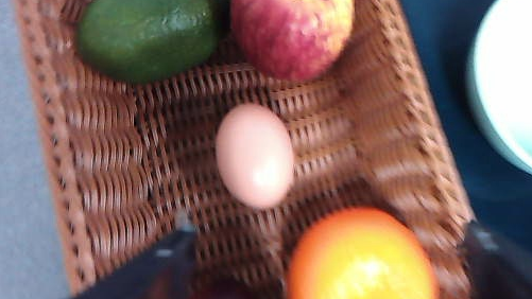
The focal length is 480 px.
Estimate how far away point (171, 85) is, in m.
0.303
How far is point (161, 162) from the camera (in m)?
0.290
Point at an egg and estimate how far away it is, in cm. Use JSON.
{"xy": [255, 156], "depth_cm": 26.1}
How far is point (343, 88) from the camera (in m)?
0.317
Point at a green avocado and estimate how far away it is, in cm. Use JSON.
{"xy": [158, 23], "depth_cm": 25.5}
